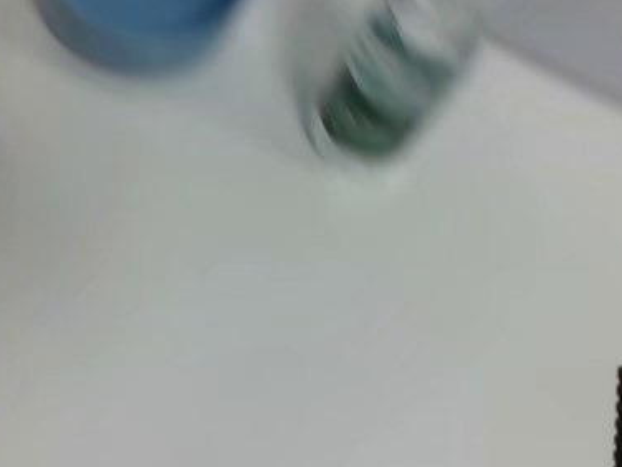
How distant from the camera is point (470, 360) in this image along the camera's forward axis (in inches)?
21.89

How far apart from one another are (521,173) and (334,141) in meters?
0.130

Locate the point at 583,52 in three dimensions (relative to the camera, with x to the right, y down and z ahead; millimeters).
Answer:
(178, -118, 653)

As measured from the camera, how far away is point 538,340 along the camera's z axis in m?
0.574

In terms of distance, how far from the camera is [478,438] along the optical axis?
0.535 metres

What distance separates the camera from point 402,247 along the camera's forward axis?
57.6 centimetres

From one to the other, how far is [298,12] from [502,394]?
26.5 cm

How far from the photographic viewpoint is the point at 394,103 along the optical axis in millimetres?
516

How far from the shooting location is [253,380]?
20.21 inches

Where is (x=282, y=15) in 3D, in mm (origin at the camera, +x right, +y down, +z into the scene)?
(-18, -135, 620)

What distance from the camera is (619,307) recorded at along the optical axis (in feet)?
1.965

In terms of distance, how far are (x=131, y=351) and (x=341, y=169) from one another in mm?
166

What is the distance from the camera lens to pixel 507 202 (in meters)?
0.611

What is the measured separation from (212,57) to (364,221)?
13.3cm
